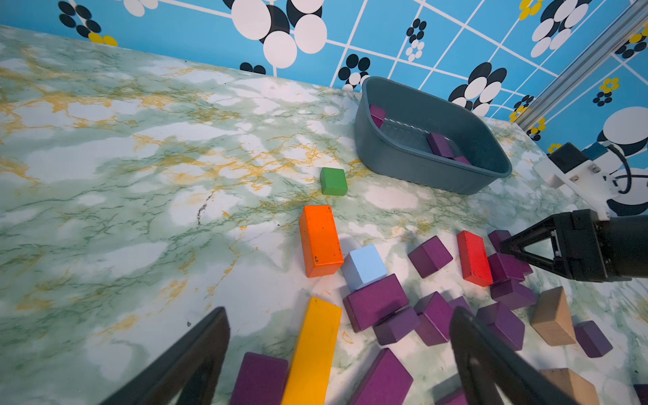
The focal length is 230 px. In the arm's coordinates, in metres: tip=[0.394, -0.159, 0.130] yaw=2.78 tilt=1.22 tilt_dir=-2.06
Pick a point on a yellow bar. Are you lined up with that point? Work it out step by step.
Yellow bar: at (316, 351)
Spot straight below the gripper: (287, 357)
Error right in the image ≈ 0.019 m
Error up in the image ≈ 0.004 m
Image right, in the arm's axes = (cos(yaw), sin(yaw)) = (cos(2.78), sin(2.78)) = (-0.935, 0.354)
Image up, in the arm's axes = (-sin(yaw), cos(yaw)) = (-0.354, -0.935)
Move = error right · image right + error up · image up = 0.019 · (-0.935, 0.354) + 0.004 · (-0.354, -0.935) = (-0.019, 0.003) m
New position = tip + move = (0.394, -0.159) + (-0.019, 0.003) = (0.375, -0.156) m
Length of the move = √((-0.019)² + 0.003²) = 0.019 m
Lined up (within 0.02 m)? 0.019 < 0.02, so yes
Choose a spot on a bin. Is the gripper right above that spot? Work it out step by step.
Bin: at (404, 161)
Spot straight below the gripper: (287, 357)
Error right in the image ≈ 0.118 m
Error up in the image ≈ 0.203 m
Image right, in the arm's axes = (cos(yaw), sin(yaw)) = (cos(2.78), sin(2.78)) = (-0.935, 0.354)
Image up, in the arm's axes = (-sin(yaw), cos(yaw)) = (-0.354, -0.935)
Move = error right · image right + error up · image up = 0.118 · (-0.935, 0.354) + 0.203 · (-0.354, -0.935) = (-0.182, -0.148) m
New position = tip + move = (0.394, -0.159) + (-0.182, -0.148) = (0.212, -0.307) m
Length of the move = √((-0.182)² + (-0.148)²) = 0.235 m
Lined up (within 0.02 m)? 0.235 ≥ 0.02, so no
